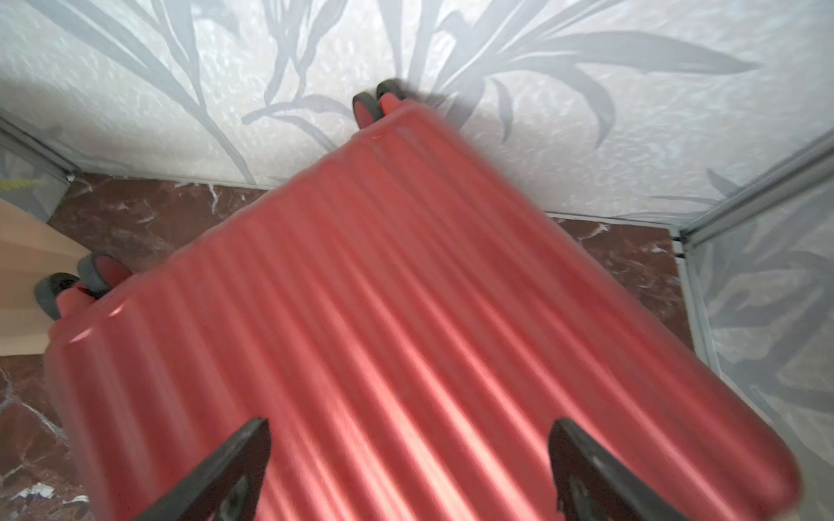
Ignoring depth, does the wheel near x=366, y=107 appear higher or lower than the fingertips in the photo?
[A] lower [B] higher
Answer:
B
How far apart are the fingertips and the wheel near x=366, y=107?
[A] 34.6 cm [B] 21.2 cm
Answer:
A
